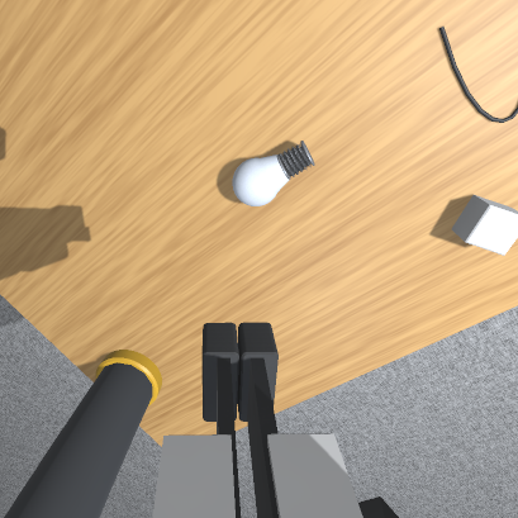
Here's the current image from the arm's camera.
[request] Which is closer to the hand's fingertips, the bulb or the block?
[reply] bulb
[request] If the end effector travels 40 cm straight along where it's pointed, does it stop short of the spot at (x=47, y=109)? Answer yes or no.
[reply] No
[request] Relative to the gripper, is the spot at (x=47, y=109) on the left? Answer yes or no.
[reply] Yes
